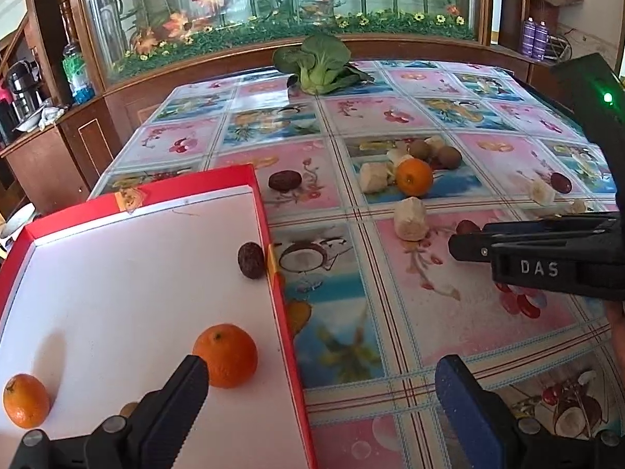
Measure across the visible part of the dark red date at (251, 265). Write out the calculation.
True span: about 2.4 cm
Opposite edges: (251, 242), (251, 279)
Span in pixels = 279 - 242 = 37 px
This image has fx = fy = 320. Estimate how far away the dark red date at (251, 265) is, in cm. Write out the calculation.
Distance from the camera = focal length * true span / span in pixels = 320 * 2.4 / 37 = 20.8 cm
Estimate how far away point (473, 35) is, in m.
1.076
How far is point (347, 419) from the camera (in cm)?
14.8
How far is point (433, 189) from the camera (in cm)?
26.8
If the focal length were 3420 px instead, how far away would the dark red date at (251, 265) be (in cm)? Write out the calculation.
Distance from the camera = focal length * true span / span in pixels = 3420 * 2.4 / 37 = 221.8 cm
